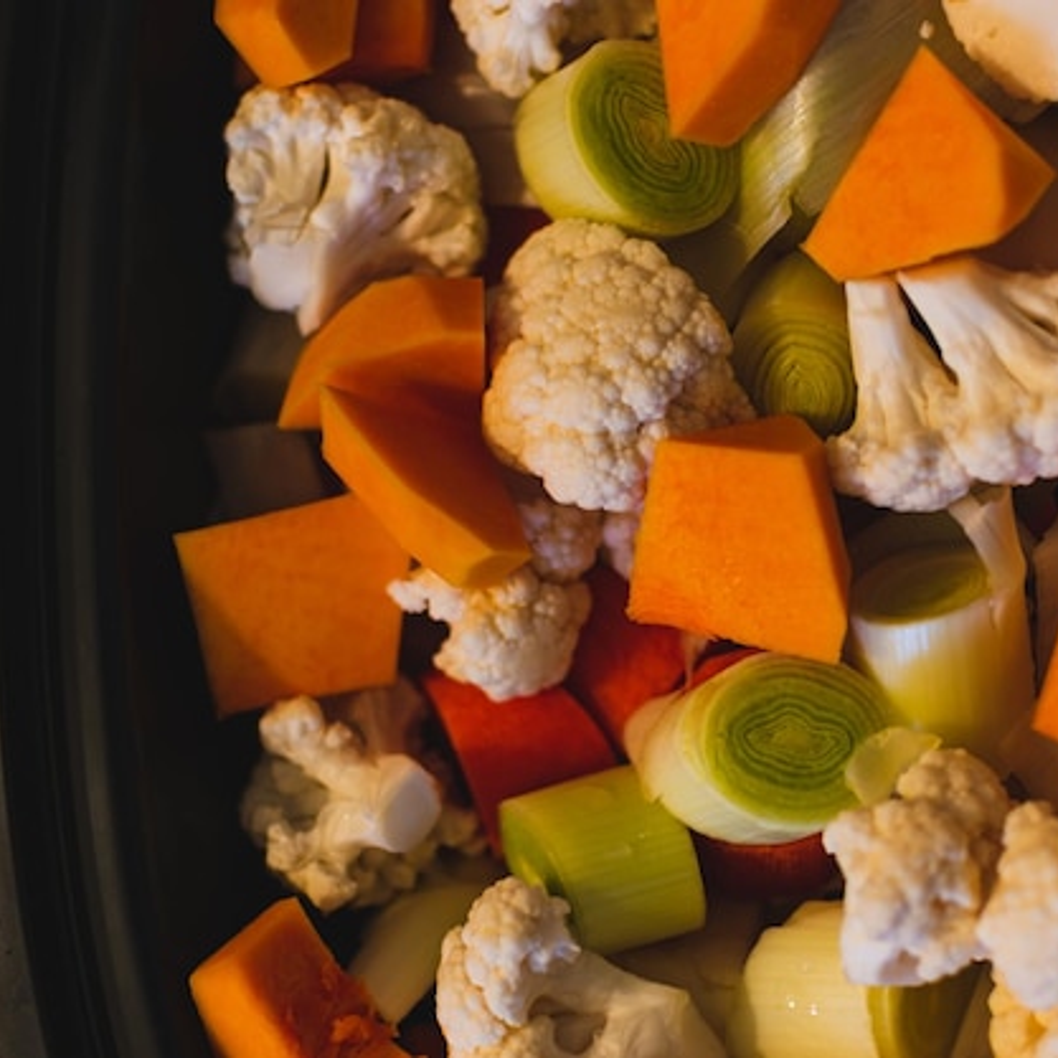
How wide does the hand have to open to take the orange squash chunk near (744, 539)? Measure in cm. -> I'd put it at 3.6 cm.
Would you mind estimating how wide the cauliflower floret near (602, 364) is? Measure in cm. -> Looks like 3.9 cm.
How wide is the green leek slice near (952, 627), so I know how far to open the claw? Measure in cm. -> It measures about 2.9 cm.
